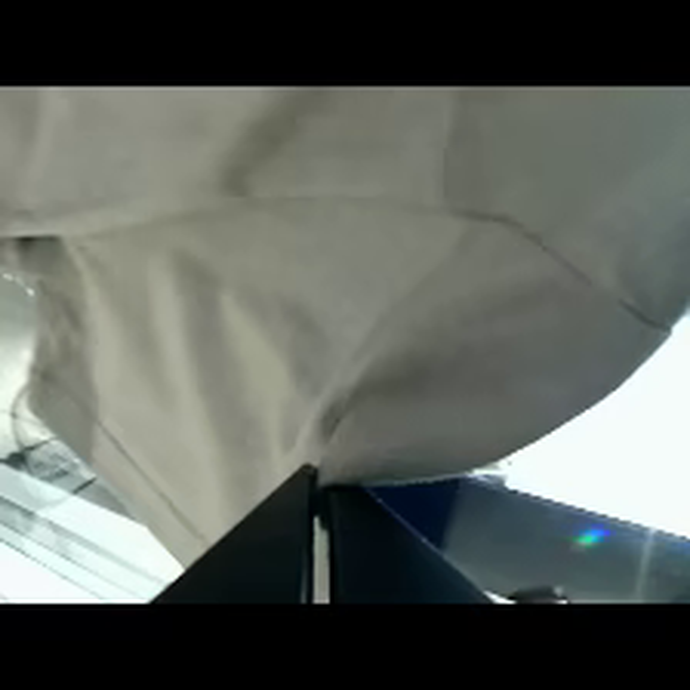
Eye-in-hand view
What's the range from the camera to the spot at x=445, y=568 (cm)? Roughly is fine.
Somewhere near 11 cm.

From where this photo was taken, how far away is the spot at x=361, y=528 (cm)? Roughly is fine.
About 13 cm.

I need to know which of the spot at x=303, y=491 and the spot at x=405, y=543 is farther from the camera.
It's the spot at x=303, y=491.

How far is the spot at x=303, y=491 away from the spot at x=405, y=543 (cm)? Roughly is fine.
approx 3 cm

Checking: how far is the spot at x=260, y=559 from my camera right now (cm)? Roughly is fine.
It's about 11 cm away.

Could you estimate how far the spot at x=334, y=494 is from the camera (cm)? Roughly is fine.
14 cm from the camera.

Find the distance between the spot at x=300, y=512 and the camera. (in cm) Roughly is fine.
About 13 cm.

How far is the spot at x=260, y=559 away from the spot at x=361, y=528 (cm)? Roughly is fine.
Looks like 2 cm.

